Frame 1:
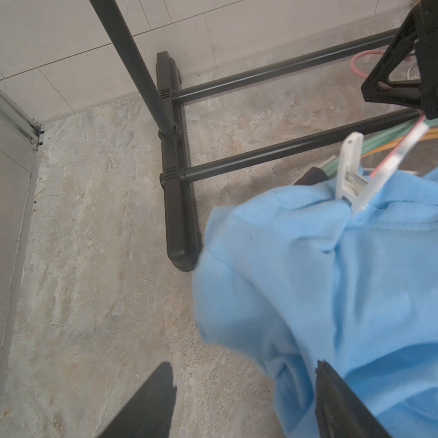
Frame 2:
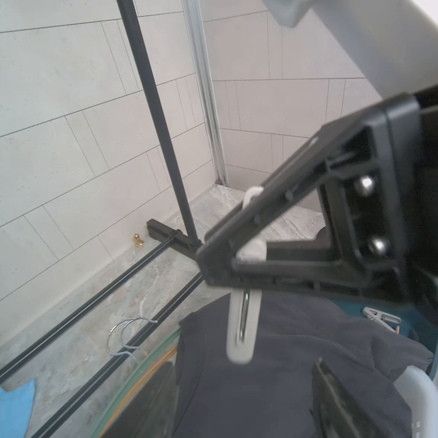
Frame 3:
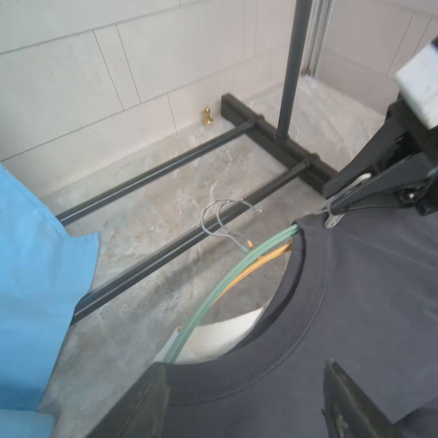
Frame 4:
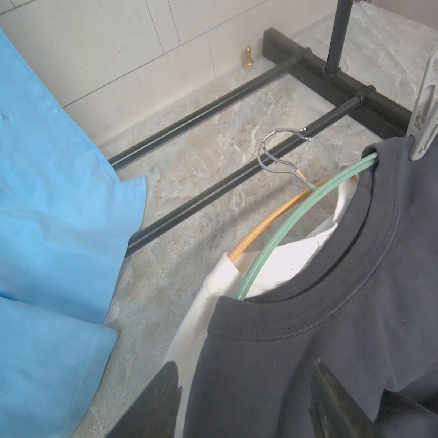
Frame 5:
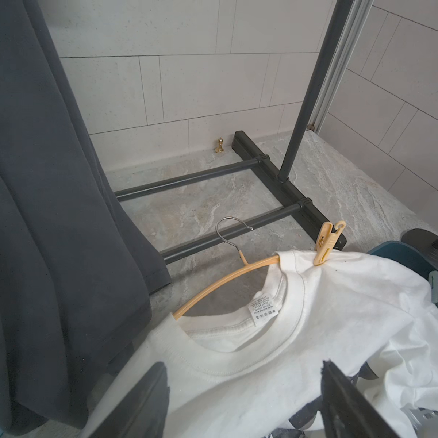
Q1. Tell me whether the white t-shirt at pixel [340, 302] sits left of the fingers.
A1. No

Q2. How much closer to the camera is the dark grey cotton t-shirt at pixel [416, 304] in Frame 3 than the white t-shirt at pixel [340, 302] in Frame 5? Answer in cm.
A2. 7.6 centimetres

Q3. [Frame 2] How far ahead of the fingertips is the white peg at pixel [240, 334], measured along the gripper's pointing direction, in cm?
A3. 2.6 centimetres

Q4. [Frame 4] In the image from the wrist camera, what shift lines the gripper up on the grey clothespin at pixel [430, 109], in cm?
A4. Right by 14.8 centimetres; up by 8.0 centimetres

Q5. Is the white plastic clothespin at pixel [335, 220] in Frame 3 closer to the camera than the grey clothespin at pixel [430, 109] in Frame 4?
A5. No

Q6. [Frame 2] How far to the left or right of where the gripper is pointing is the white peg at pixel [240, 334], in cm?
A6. Left by 0.3 centimetres

